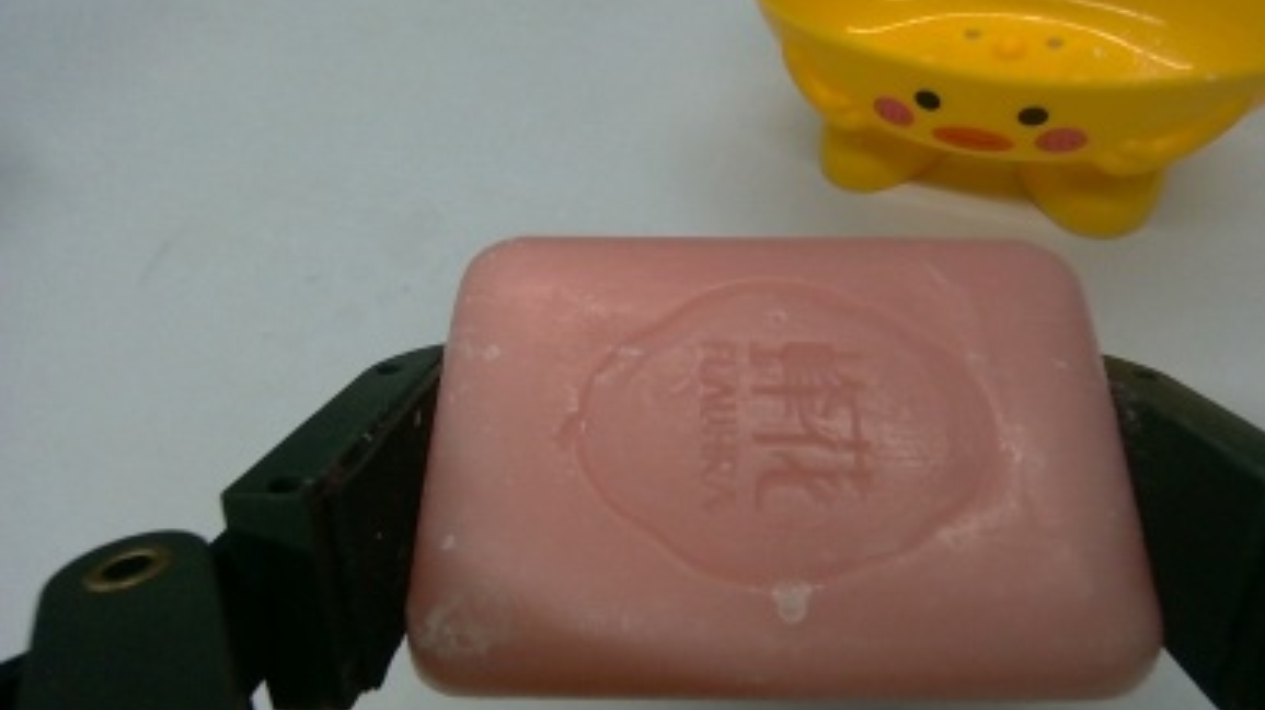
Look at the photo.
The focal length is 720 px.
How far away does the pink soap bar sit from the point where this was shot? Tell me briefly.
73 millimetres from the camera.
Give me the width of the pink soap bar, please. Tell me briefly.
Around 50 millimetres across.
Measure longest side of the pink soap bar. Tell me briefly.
Somewhere around 75 millimetres.
